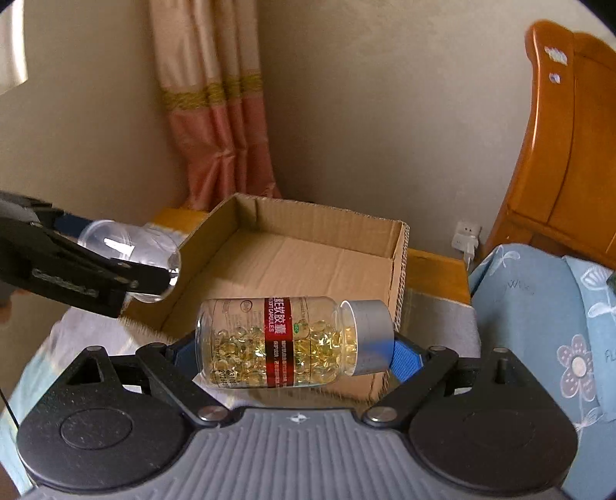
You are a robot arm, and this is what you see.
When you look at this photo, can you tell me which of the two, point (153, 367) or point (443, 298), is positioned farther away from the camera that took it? point (443, 298)
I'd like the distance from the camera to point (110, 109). 474mm
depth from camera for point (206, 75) 506mm
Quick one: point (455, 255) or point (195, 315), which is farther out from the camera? point (455, 255)
